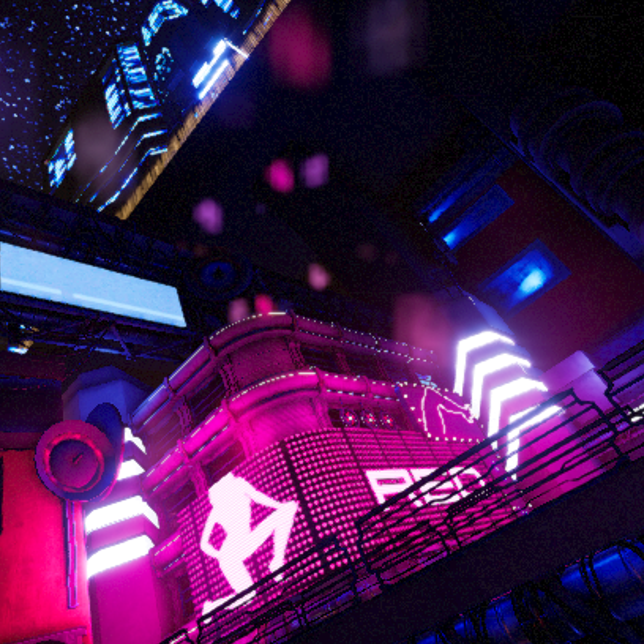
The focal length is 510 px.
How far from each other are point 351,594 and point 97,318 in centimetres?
2096

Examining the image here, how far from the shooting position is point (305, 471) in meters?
26.4

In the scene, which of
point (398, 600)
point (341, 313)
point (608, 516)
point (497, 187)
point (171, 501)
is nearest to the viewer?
point (608, 516)

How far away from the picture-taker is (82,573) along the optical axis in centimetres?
2392

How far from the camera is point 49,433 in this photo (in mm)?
24793

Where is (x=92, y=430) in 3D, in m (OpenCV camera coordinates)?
(-12.21, 5.58, 26.63)

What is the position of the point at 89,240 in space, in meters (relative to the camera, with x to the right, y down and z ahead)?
(-16.71, -5.85, 34.17)

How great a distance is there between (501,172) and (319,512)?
48.2 meters

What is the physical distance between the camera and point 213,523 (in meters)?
28.4

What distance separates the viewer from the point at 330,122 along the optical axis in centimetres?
6123

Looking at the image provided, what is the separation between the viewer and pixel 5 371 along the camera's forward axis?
26.6 m

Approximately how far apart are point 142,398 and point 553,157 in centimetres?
4090

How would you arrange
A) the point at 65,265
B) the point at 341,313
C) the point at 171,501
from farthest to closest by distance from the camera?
1. the point at 341,313
2. the point at 171,501
3. the point at 65,265

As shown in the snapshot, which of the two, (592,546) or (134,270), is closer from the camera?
(592,546)

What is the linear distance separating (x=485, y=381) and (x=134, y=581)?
1221 inches

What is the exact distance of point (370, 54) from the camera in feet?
182

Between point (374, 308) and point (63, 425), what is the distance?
40043 mm

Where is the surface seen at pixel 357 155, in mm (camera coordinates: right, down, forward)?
(4728, -23113, 67723)

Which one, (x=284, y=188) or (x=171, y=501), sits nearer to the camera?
(x=171, y=501)

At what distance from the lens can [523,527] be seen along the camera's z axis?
337 inches

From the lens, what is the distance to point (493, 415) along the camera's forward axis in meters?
46.2

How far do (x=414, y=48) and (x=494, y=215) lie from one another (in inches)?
832

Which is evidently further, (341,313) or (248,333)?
(341,313)
